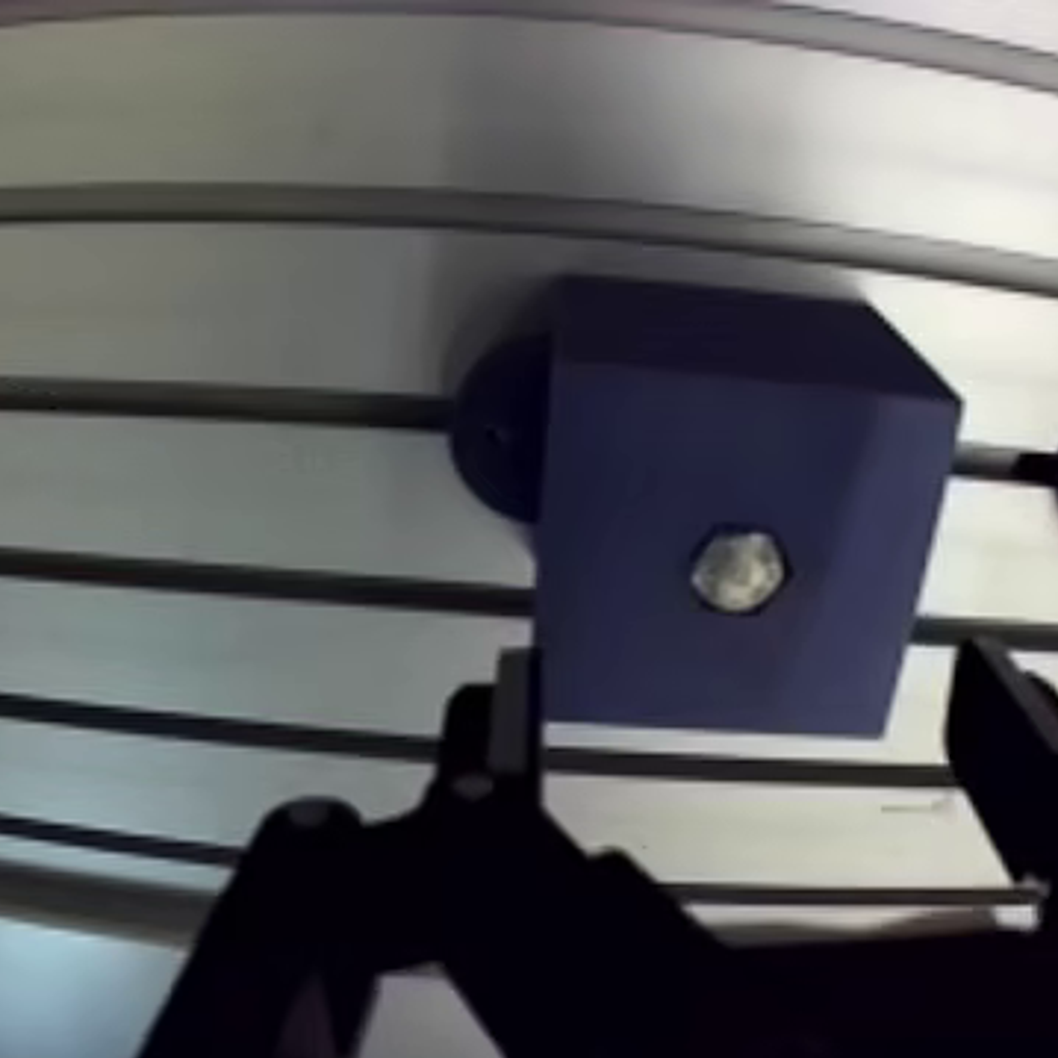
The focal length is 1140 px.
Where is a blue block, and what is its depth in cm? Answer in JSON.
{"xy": [750, 411], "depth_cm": 19.5}
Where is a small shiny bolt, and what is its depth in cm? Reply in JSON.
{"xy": [735, 567], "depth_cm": 20.7}
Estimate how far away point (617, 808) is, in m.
0.327
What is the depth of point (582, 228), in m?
0.254
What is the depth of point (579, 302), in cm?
23.1
